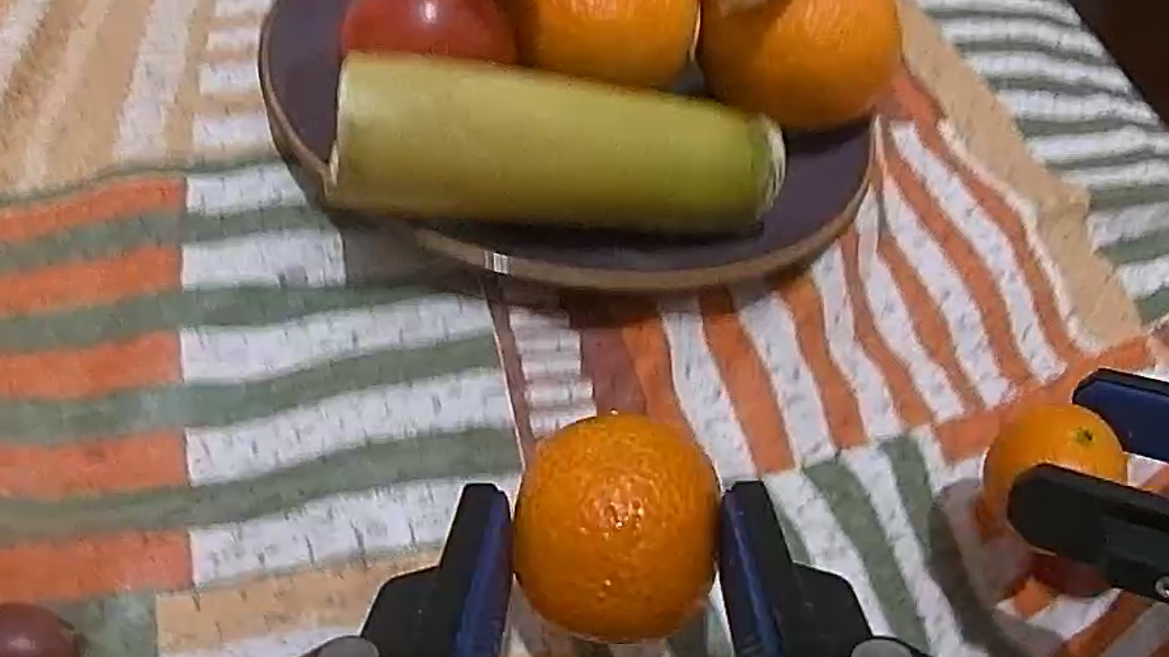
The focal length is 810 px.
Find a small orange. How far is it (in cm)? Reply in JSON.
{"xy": [621, 496], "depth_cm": 11.1}
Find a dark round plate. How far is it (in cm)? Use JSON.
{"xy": [302, 37], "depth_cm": 21.4}
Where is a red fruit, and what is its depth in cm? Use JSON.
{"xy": [425, 7], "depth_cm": 18.6}
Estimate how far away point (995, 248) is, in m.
0.244
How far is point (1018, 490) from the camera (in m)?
0.141
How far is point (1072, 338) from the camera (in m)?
0.234
